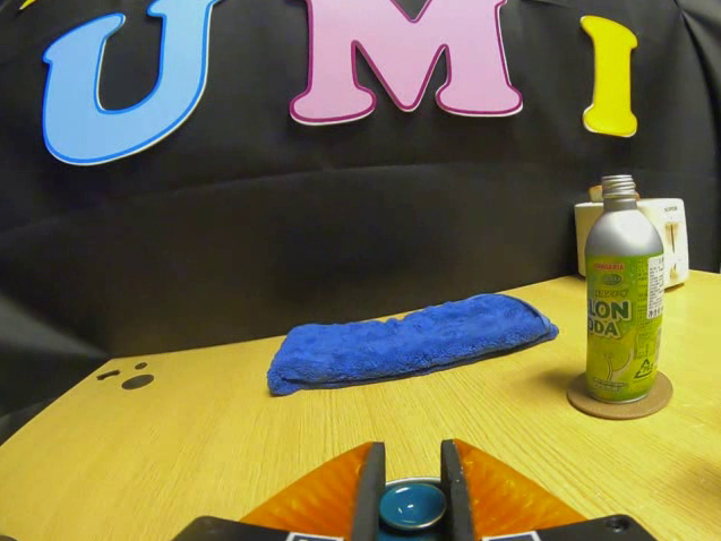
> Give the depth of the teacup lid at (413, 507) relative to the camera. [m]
~0.094m
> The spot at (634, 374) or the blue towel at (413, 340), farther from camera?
the blue towel at (413, 340)
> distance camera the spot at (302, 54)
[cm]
~45.1cm
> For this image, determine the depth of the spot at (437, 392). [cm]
~34.4cm
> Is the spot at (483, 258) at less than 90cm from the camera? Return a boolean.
true
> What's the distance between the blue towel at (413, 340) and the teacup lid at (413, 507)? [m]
~0.353m
